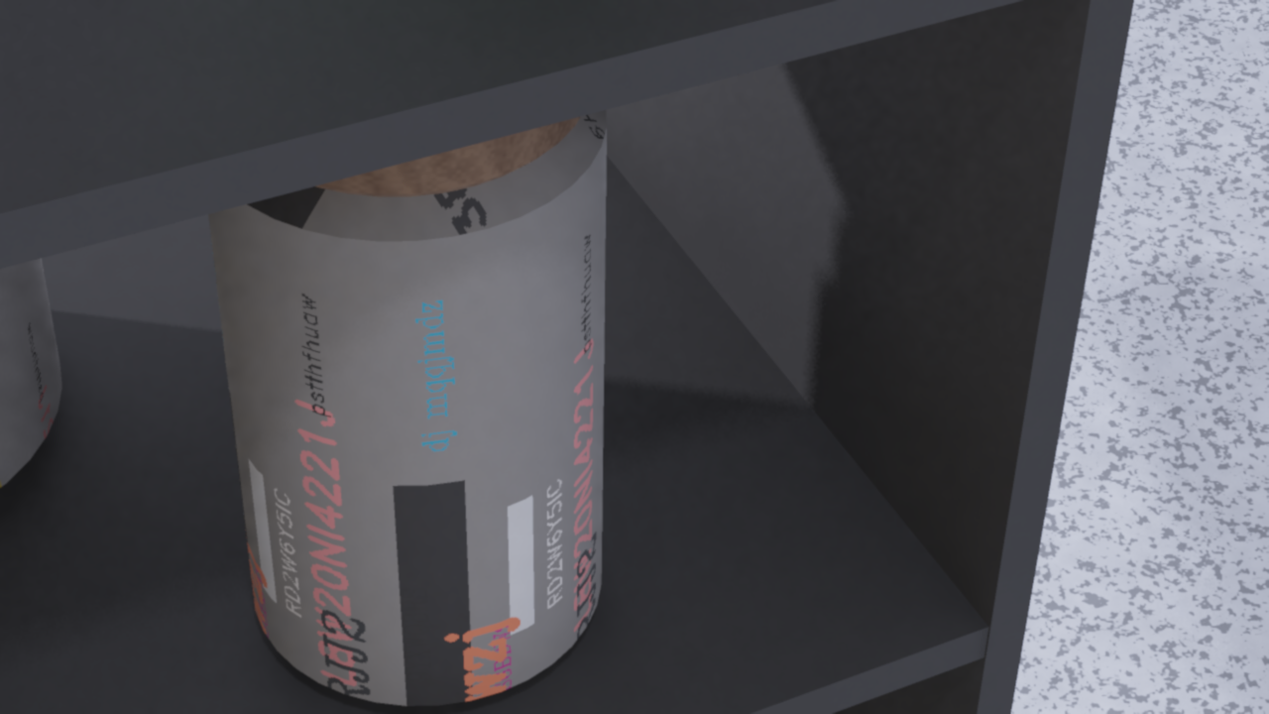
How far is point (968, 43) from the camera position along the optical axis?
41.7 cm

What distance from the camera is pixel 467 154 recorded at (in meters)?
0.372

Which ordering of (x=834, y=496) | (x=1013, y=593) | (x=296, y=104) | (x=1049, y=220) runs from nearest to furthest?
(x=296, y=104)
(x=1049, y=220)
(x=1013, y=593)
(x=834, y=496)

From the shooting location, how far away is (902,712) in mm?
517

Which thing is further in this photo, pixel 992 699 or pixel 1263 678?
pixel 1263 678

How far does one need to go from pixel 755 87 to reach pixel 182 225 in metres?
0.144

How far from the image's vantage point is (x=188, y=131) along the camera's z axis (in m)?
0.329

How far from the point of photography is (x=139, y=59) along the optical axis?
0.342m

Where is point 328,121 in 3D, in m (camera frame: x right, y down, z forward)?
(-0.041, -0.032, 0.331)

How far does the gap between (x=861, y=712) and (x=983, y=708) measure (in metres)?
0.057

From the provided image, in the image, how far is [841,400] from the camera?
0.502 metres

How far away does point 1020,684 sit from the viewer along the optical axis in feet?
6.125

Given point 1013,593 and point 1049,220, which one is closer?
point 1049,220

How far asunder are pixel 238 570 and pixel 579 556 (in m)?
0.075

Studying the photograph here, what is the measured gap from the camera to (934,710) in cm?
50.3

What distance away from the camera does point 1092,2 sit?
0.380m

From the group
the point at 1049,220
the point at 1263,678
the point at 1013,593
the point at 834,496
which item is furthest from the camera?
the point at 1263,678

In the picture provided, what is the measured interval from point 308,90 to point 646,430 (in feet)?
0.615

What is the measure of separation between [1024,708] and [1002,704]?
4.570 feet

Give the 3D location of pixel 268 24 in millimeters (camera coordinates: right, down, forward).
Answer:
(-52, -47, 349)

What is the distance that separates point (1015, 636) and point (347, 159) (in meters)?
0.197

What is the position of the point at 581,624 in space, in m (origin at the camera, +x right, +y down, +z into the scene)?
(-0.010, 0.049, 0.457)

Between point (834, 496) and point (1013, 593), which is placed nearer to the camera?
point (1013, 593)
